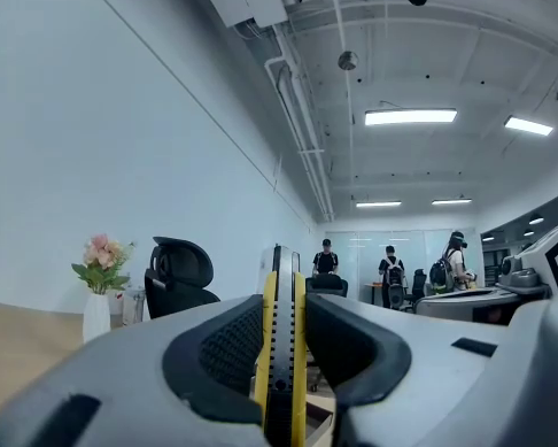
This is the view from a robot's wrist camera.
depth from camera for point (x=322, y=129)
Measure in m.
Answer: 2.937 m from the camera.
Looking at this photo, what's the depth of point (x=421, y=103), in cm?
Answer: That's 192.6 cm.
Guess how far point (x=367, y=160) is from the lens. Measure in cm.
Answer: It's about 368.1 cm away.
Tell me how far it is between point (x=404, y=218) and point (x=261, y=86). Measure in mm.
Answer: Best guess: 4918 mm.
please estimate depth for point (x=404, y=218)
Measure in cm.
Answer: 436.7 cm.
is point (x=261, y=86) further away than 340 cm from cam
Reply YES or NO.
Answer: NO
